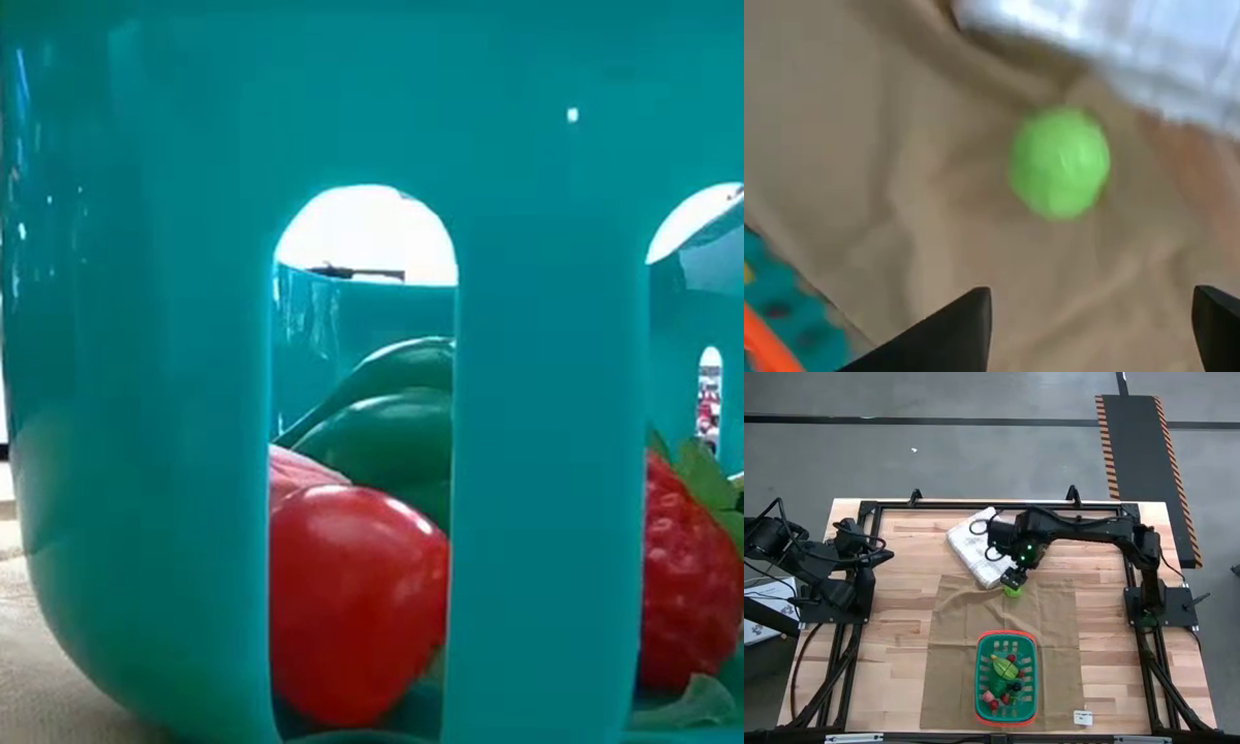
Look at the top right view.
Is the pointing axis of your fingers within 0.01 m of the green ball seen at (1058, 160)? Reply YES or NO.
NO
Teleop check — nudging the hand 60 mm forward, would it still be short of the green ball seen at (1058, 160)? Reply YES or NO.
YES
